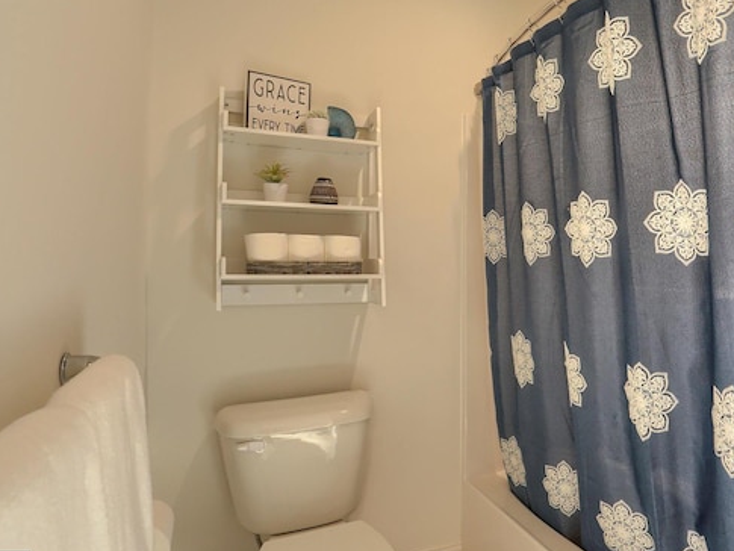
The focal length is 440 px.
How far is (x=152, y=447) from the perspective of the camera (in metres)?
1.49

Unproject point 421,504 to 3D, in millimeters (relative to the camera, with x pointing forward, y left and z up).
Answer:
(1730, -220, -890)

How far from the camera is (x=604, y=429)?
3.57 feet

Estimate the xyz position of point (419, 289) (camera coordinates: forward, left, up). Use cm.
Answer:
(173, -22, -6)

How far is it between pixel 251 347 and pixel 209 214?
470mm

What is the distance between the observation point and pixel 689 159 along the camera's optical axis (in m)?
0.85

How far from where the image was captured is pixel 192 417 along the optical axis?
1.51m

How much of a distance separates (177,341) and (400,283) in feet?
2.58

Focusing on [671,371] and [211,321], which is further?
[211,321]

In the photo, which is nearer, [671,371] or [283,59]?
[671,371]

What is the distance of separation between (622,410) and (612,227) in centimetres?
45

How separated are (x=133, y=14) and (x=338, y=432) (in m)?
1.30

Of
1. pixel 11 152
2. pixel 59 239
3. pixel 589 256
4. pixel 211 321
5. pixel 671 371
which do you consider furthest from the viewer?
pixel 211 321

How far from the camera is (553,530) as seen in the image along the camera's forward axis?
131 cm

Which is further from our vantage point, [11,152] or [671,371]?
[671,371]

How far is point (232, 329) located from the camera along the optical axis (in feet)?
5.08

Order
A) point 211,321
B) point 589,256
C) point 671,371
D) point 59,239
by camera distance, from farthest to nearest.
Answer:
point 211,321 → point 589,256 → point 671,371 → point 59,239

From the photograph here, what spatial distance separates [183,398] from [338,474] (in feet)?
1.82

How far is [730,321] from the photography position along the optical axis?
0.78 m

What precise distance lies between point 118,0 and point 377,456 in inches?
61.9

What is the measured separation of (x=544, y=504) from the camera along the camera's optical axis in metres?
1.35

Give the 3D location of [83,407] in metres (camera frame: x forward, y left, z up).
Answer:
(0.52, 0.30, -0.14)

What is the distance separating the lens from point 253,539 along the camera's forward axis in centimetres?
156
